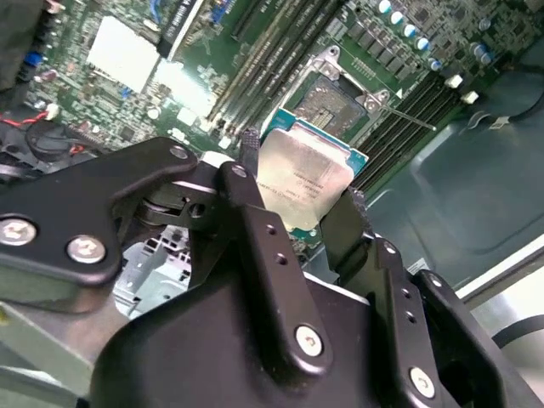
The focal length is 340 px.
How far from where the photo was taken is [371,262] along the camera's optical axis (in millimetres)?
112

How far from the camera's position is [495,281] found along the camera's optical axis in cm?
18.6

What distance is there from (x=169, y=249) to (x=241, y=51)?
0.218 metres

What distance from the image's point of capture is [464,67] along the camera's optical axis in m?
0.264

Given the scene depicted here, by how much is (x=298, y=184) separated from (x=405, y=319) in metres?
0.076

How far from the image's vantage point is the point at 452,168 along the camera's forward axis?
26.6cm

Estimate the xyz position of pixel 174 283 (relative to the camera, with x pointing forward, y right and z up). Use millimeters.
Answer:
(289, -82, -70)

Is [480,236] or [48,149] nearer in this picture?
[480,236]

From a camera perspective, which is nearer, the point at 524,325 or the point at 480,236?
the point at 480,236

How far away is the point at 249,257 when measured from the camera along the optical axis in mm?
78

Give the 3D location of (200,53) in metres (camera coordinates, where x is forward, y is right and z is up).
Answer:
(0.264, -0.055, 0.117)

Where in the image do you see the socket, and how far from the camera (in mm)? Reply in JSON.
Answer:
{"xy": [336, 97], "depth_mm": 278}

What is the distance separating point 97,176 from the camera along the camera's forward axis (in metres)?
0.079

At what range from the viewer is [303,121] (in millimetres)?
137

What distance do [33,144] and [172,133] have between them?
122mm

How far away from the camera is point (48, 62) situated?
0.270 m

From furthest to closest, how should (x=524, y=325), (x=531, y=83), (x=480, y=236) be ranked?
(x=524, y=325) > (x=531, y=83) > (x=480, y=236)

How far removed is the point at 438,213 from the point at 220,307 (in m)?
0.228
